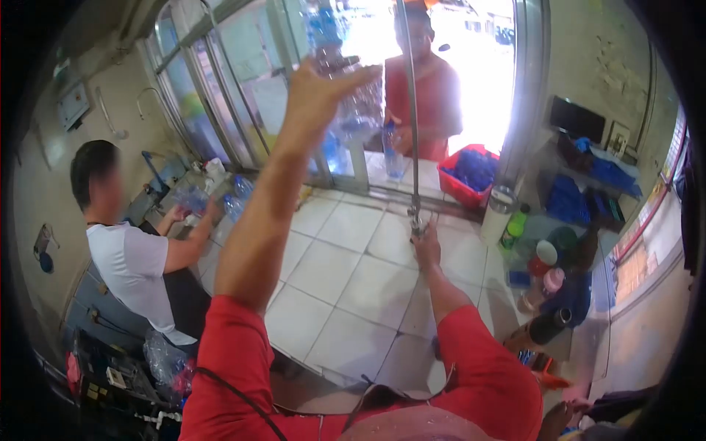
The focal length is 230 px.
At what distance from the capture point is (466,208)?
768mm

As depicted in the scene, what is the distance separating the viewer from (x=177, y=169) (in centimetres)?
150.6

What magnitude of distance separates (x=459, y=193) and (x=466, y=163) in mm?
148

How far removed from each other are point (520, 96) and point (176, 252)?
1.170 m

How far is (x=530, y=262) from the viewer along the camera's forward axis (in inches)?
21.96

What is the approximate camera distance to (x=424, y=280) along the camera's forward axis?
623 mm

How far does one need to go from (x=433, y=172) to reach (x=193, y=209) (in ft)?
3.833

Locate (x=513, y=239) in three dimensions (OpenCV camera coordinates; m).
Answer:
(0.493, 0.070, 0.570)

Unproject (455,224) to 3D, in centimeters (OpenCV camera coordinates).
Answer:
(36.0, 2.6, 74.9)

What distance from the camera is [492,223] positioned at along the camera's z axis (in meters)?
0.621

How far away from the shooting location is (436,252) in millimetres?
643

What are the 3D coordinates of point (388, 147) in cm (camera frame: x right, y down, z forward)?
(13.6, -27.9, 86.2)

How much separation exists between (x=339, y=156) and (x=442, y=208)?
49.4cm

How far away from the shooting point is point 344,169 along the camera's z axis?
102.4 cm

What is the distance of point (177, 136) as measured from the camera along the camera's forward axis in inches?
51.53

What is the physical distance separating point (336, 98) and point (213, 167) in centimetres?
135.6

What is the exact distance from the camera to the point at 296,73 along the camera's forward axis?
21.5cm

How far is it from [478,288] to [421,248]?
0.221 meters
